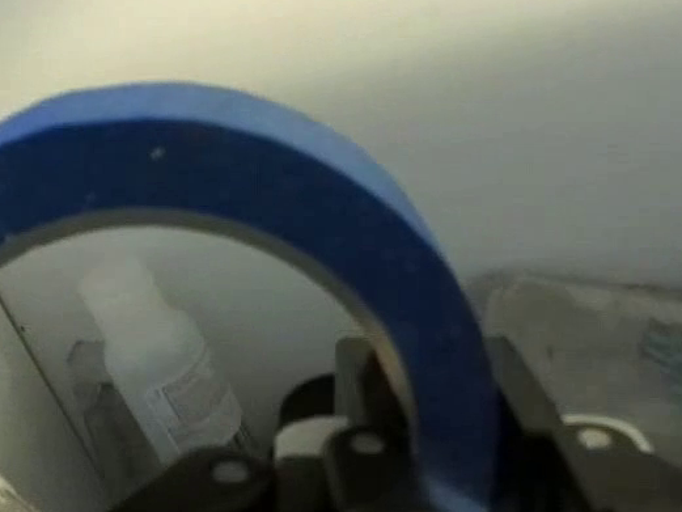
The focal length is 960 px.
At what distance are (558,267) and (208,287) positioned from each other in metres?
0.116

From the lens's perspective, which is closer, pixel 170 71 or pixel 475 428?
pixel 475 428

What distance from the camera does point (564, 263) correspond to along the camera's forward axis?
315mm

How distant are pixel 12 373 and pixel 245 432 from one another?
0.284 ft

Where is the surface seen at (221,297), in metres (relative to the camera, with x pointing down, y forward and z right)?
(0.015, 0.329, -0.041)

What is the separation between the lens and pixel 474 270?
31.8cm

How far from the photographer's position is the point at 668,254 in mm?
310

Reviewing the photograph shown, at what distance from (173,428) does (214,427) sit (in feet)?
0.046

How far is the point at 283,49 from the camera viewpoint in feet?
0.925

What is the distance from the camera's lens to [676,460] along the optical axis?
0.300 metres

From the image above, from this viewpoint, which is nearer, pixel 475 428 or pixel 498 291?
pixel 475 428

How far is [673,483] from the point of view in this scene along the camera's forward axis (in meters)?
0.124

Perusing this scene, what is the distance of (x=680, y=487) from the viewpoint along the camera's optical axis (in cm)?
12.2

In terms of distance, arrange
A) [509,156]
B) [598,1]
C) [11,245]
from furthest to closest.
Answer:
1. [509,156]
2. [598,1]
3. [11,245]

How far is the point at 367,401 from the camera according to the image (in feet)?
0.476

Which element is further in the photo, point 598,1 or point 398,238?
point 598,1

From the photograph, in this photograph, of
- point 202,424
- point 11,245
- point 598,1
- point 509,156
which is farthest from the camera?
point 202,424

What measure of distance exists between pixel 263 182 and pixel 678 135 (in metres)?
0.199

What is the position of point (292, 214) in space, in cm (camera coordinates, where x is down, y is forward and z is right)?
(-0.5, 12.5, -0.6)

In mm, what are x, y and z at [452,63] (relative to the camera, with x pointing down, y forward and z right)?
(-55, 281, 31)

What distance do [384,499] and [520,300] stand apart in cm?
21.0

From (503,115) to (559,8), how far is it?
34 mm

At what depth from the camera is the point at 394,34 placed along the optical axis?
0.911 feet
